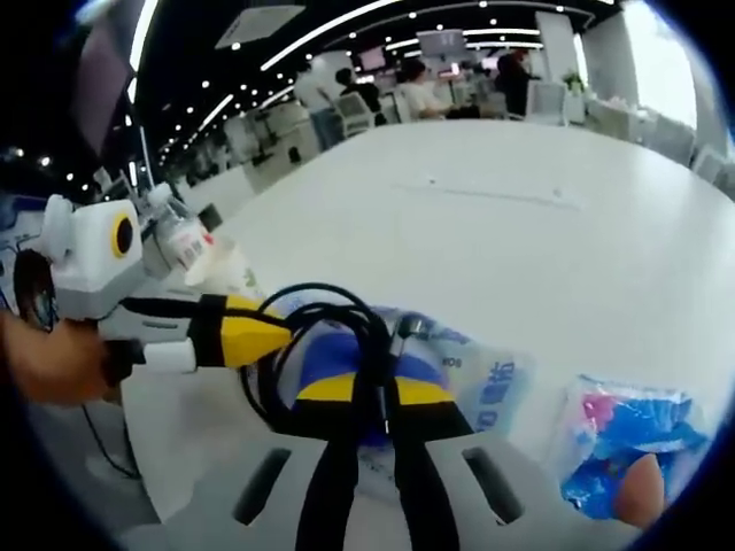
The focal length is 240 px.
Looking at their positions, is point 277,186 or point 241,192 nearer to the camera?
point 277,186

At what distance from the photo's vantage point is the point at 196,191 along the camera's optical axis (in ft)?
5.13

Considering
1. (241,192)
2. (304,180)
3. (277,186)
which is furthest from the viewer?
(241,192)

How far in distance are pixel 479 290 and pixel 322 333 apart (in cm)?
13.7

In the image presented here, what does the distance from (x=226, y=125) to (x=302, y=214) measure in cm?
556.3

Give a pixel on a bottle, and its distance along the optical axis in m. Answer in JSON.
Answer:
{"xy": [184, 235], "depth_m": 0.226}

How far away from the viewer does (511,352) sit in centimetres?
12.7

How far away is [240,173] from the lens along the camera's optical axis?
1.70 metres

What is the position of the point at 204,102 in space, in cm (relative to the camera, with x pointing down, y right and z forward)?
(-362.6, -357.8, 334.1)

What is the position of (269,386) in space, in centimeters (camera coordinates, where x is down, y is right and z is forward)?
(8.6, -7.6, 15.6)

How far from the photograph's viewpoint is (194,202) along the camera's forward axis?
5.040 feet

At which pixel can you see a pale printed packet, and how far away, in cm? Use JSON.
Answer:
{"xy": [488, 390], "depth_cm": 11.8}

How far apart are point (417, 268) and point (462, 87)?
3.17 meters

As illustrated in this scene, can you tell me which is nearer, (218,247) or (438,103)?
(218,247)

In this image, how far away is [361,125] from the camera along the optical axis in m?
2.50

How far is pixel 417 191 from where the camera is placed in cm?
35.9

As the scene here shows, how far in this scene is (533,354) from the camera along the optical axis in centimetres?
13.7

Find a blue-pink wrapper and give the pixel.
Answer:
(626, 442)

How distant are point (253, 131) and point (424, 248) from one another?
5.73 meters

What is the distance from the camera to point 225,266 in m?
0.20
